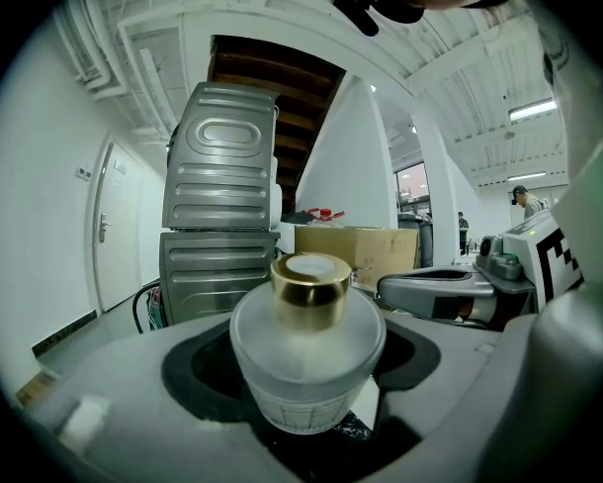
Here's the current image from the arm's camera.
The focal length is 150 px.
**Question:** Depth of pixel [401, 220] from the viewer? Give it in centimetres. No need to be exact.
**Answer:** 114cm

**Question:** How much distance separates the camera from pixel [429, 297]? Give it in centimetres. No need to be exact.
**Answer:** 9cm

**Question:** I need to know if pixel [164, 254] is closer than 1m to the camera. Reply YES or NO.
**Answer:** YES

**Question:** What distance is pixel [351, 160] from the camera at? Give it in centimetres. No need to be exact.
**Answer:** 124cm

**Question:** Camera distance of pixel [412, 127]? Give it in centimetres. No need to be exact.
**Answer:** 375cm

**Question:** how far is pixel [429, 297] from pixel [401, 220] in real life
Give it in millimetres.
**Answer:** 1317mm

